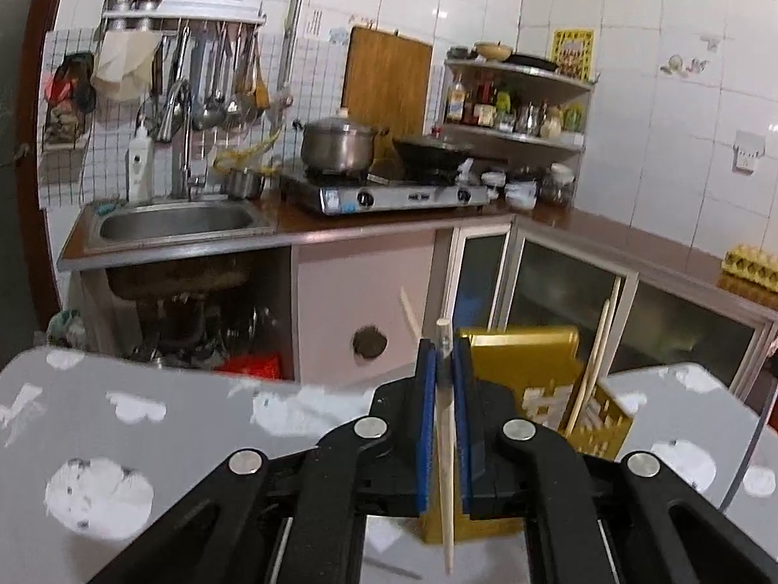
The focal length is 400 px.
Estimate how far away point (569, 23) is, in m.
1.835
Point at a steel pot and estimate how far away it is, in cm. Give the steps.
Position in the image: (337, 145)
Edges: (340, 117), (340, 173)
Apparent size = 173 − 117 = 56 px
Physical size ≈ 17.4 cm
Distance = focal length × physical size ÷ apparent size = 400 × 17.4 ÷ 56 = 124.3 cm
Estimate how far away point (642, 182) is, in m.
1.704
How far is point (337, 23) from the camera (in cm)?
137.7
